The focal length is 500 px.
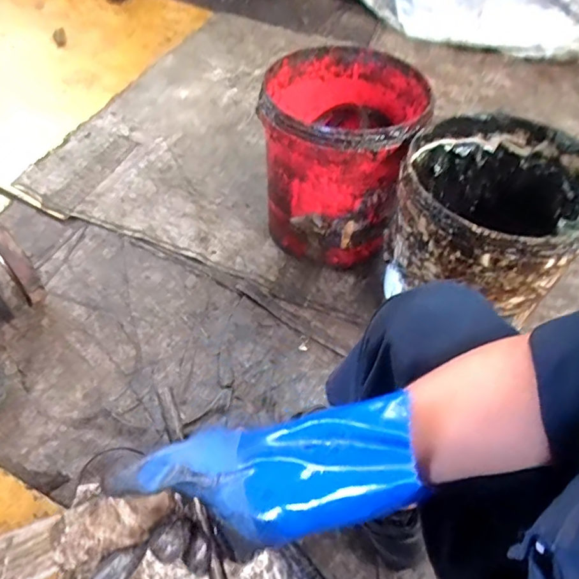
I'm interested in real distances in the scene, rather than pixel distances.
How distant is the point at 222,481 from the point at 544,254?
545 millimetres

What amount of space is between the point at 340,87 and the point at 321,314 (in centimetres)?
47.1

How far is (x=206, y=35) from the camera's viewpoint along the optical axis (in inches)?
63.58

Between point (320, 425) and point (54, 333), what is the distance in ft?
2.438

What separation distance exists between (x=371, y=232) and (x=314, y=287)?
156mm

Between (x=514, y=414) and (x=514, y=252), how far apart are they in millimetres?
405

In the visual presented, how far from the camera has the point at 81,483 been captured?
756 millimetres

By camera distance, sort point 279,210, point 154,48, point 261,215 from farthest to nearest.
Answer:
point 154,48, point 261,215, point 279,210

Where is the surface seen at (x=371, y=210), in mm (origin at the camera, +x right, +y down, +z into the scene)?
(150, -144, 918)

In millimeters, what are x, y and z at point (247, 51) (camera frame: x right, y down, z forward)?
(-136, -764, 1615)

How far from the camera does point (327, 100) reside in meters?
1.052

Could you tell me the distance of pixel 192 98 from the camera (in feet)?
4.492

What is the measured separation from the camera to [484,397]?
31.5 cm

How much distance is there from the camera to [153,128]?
4.543ft

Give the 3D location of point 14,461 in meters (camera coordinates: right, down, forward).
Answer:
(-0.423, 0.266, 0.773)

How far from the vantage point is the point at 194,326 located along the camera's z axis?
0.935 metres

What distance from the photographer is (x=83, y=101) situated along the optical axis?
142.8cm

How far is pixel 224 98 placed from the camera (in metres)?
1.381

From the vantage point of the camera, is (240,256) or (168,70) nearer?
(240,256)

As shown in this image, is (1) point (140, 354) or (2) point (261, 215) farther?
(2) point (261, 215)

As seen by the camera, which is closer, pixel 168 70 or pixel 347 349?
pixel 347 349

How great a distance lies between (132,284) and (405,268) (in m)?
0.531

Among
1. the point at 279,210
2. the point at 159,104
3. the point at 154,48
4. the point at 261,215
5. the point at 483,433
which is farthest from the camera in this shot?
the point at 154,48
